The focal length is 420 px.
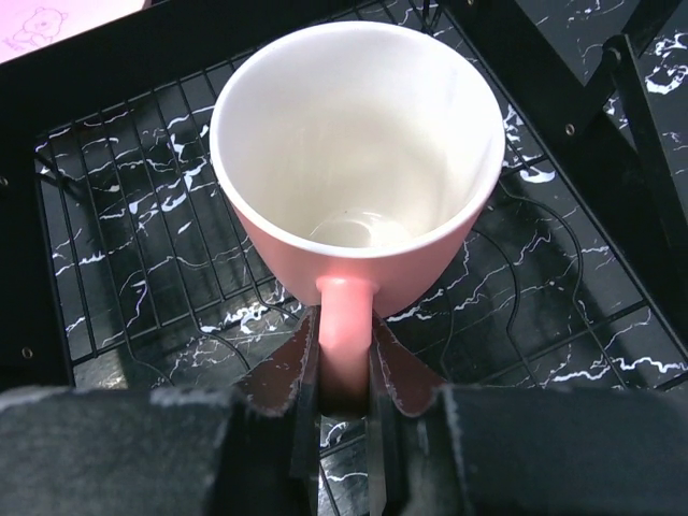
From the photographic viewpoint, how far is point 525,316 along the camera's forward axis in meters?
0.23

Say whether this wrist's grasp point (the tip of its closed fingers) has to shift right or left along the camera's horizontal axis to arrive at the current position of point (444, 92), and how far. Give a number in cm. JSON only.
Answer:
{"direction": "right", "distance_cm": 3.3}

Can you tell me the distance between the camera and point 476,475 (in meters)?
0.03

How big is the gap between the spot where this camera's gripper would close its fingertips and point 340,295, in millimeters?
40

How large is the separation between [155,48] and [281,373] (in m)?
0.24

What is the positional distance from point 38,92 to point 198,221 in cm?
11.4

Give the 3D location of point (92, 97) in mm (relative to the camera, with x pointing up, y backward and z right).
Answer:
(101, -255, -156)

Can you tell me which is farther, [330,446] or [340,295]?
[330,446]

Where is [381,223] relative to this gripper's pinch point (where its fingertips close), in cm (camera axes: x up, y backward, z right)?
(3.7, -3.7, 1.6)

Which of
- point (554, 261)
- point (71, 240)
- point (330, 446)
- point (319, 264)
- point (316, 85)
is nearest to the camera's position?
point (319, 264)

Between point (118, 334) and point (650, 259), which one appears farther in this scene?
point (118, 334)

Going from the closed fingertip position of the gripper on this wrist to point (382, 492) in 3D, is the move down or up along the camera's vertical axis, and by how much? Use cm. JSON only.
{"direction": "down", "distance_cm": 1.6}

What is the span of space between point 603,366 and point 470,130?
15.8cm

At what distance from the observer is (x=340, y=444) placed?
21.4 centimetres

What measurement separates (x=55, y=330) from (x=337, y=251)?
185 mm

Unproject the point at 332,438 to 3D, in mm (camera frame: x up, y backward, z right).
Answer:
(-90, -215, -8)

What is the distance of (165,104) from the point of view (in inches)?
11.48

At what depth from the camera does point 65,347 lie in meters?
0.21

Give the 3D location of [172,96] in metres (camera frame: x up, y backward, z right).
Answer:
(0.117, -0.293, -0.123)

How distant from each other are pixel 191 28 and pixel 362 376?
0.24m

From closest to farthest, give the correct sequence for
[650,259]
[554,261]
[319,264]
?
[319,264] → [650,259] → [554,261]

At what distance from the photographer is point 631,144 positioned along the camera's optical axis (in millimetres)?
173

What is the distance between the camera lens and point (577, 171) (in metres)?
0.21

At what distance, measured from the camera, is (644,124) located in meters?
0.16

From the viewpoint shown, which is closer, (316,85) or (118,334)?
(316,85)

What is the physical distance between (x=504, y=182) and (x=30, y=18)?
373mm

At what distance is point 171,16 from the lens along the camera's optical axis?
0.769ft
